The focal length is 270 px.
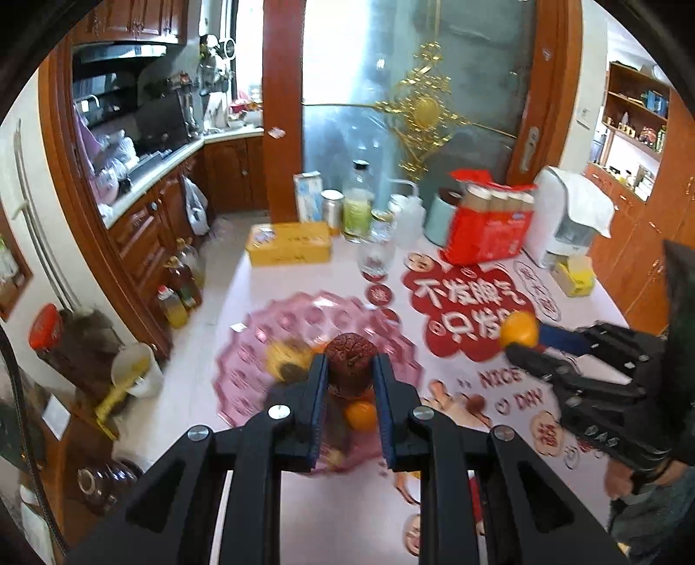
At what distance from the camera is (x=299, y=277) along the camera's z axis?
55.7cm

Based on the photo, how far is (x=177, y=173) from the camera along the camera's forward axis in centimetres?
129.8

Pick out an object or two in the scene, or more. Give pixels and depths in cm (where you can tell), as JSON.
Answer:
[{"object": "pink glass fruit bowl", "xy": [269, 348]}, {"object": "white appliance", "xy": [565, 217], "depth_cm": 50.8}, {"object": "wrinkled dark red fruit", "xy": [351, 362], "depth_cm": 11.9}, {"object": "yellow box", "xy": [288, 249], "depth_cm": 55.6}, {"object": "red package", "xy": [489, 224], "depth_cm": 54.4}]

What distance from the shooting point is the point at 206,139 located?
1.575 meters

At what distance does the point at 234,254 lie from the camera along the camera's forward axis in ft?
5.786

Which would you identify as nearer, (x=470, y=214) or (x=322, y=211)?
(x=470, y=214)

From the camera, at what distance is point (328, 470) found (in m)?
0.230

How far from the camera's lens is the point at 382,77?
0.477 meters

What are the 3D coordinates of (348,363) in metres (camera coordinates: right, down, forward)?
(0.001, 0.031, 0.119)

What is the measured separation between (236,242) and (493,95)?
184.0cm

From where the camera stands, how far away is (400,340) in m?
0.377

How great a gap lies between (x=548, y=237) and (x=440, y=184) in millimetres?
348

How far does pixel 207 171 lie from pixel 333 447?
2.156m

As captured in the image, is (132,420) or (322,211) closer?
(322,211)

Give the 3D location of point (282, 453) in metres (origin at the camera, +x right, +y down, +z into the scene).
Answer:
(-0.017, 0.044, 0.063)

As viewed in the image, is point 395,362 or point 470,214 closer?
point 395,362

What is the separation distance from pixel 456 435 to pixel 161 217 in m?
1.628

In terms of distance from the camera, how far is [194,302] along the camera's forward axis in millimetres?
1376
